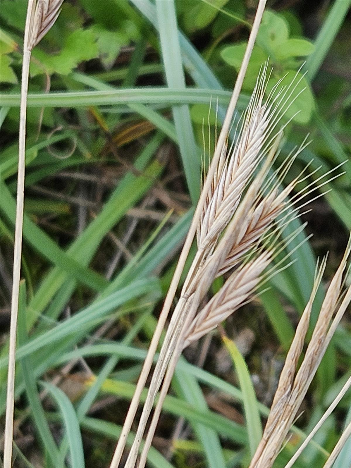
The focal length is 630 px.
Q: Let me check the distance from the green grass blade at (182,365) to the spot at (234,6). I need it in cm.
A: 7.3
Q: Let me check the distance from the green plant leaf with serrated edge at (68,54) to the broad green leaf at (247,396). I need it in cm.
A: 7.3
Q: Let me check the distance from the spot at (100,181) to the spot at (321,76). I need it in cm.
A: 5.3
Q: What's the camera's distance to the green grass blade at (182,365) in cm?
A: 12.4
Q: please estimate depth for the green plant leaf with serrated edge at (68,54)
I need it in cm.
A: 12.0
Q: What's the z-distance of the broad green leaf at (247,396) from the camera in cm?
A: 11.7
